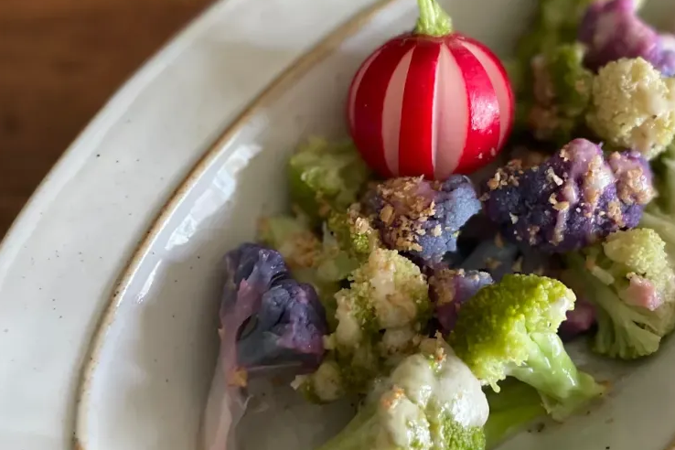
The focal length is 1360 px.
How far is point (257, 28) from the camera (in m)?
0.252
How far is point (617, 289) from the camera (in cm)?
22.6
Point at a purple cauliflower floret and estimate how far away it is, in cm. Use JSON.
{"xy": [246, 350], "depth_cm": 22.8}
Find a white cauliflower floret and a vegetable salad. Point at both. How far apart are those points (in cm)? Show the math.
White cauliflower floret: pixel (371, 326), depth ≈ 22.3 cm
Vegetable salad: pixel (476, 238), depth ≈ 24.0 cm
Difference in the image plane ≈ 2.3 cm
Depth difference = 24.0 − 22.3 = 1.7 cm
Total distance = √(difference in the image plane² + depth difference²) = √(2.3² + 1.7²) = 2.9 cm
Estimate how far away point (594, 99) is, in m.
0.240
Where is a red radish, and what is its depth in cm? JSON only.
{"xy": [424, 64], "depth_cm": 23.2}
